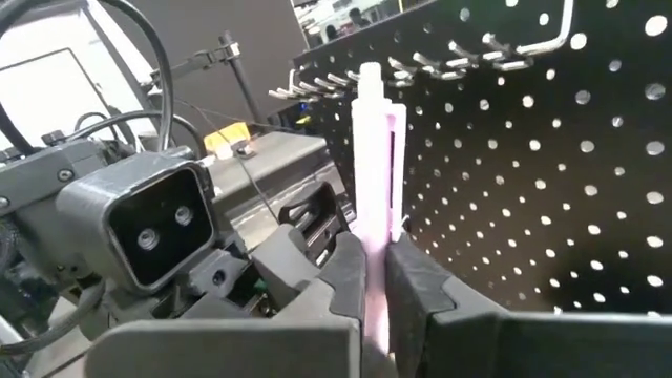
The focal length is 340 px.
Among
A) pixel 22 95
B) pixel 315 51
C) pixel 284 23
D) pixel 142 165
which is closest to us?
pixel 142 165

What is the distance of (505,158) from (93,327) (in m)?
0.252

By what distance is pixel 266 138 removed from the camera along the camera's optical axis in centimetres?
131.0

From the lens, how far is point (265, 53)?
10.836 ft

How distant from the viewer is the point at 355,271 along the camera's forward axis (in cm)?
7.7

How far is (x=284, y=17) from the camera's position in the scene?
11.038 feet

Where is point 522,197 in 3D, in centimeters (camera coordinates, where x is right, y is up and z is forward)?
(11.2, -0.5, 21.1)

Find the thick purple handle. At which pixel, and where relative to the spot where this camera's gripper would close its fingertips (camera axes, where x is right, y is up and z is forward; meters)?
[370,227], offset (-0.003, 0.008, -0.013)

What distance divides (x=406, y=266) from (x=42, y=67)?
288.7 centimetres

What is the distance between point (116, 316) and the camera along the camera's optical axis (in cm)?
15.5

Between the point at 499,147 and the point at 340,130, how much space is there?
0.153 meters

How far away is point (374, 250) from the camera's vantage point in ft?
0.311

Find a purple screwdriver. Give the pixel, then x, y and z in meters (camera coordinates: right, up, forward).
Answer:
[370,137], at (0.007, 0.014, 0.092)

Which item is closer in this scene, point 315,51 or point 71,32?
point 315,51

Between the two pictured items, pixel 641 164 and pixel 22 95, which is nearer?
pixel 641 164

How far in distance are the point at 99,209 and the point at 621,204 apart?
0.772ft

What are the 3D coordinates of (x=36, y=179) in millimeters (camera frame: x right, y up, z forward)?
(-145, 5, 159)

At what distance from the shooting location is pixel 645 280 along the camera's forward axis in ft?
0.588

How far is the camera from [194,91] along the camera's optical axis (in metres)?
1.418
